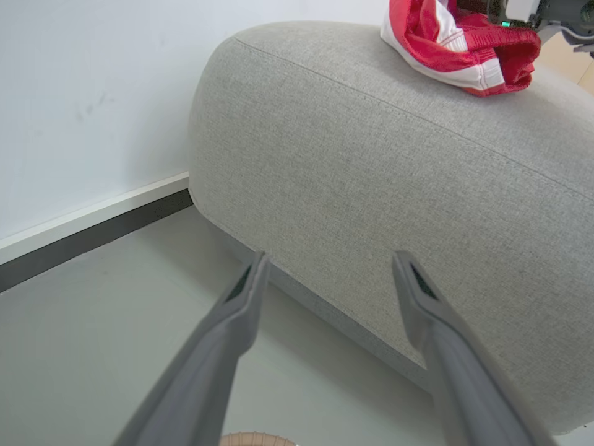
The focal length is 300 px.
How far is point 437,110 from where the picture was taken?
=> The picture puts point 437,110 at a depth of 24.7 cm.
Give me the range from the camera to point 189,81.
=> The scene depth at point 189,81 is 48.2 cm.
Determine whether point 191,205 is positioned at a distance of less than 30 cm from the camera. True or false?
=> False
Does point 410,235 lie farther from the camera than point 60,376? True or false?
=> False
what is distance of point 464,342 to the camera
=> The picture puts point 464,342 at a depth of 6.7 cm.
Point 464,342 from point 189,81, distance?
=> The straight-line distance between point 464,342 and point 189,81 is 52.3 cm.
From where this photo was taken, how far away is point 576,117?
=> The z-distance from the camera to point 576,117 is 25.7 cm.
